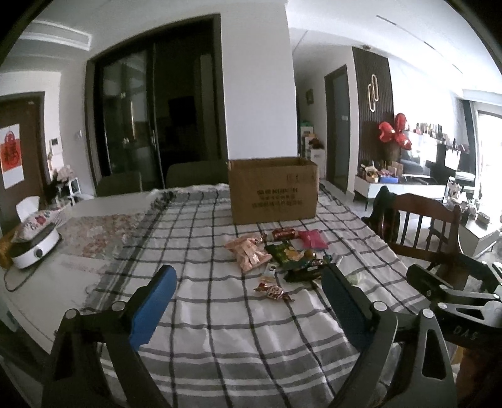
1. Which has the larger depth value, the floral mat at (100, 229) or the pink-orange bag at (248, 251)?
the floral mat
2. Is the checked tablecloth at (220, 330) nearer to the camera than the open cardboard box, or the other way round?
the checked tablecloth
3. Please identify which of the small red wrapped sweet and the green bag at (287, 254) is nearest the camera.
the small red wrapped sweet
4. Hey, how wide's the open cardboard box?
approximately 23.2 centimeters
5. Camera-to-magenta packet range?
approximately 39.9 centimeters
